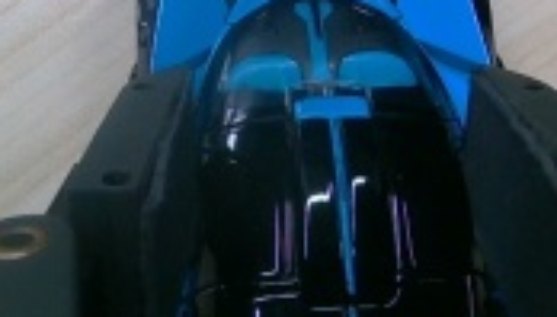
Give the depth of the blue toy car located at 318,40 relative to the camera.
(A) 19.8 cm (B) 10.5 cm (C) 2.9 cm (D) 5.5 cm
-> (B) 10.5 cm
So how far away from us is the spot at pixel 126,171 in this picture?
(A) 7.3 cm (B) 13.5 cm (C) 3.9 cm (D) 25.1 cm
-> (A) 7.3 cm
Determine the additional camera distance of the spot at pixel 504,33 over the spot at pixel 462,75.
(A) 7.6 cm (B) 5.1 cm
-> (B) 5.1 cm
